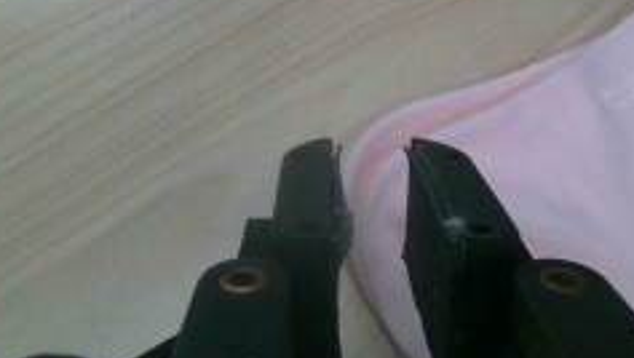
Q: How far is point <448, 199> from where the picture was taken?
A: approx. 8.3 cm
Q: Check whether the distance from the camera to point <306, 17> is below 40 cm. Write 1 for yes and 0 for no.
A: 1
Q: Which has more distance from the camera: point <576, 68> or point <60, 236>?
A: point <576, 68>
